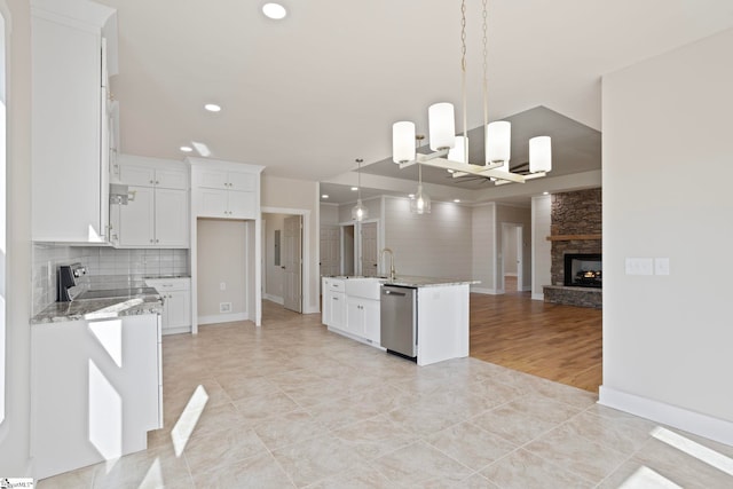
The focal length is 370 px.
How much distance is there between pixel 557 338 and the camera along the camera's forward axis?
500 centimetres

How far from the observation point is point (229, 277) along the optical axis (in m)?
6.36

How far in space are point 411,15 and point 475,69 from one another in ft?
2.80

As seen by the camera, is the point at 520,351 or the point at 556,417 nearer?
the point at 556,417

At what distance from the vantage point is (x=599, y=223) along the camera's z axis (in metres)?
7.80

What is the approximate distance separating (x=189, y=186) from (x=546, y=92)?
4.88m

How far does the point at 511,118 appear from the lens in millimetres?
4430

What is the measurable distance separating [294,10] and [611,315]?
122 inches

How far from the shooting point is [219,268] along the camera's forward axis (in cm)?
629

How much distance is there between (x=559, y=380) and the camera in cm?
339

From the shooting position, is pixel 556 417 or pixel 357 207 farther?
pixel 357 207

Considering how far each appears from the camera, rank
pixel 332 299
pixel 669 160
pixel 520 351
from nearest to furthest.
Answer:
pixel 669 160 → pixel 520 351 → pixel 332 299

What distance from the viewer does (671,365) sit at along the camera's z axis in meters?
2.56

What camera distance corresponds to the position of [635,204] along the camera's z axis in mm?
2744

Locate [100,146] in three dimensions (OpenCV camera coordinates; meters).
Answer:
(-1.57, -0.58, 2.18)

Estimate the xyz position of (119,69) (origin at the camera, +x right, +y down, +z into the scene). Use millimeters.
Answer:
(-1869, -1327, 2801)

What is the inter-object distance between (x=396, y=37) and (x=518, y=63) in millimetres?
982

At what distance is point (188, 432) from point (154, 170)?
4.26 metres

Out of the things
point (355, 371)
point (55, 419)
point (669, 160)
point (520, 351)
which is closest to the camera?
point (55, 419)

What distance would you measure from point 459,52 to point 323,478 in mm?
2827

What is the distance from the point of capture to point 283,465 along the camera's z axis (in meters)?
2.09

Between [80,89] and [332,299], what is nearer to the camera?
[80,89]

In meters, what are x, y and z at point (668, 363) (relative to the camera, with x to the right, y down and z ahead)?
(2.10, 0.83, 2.57)
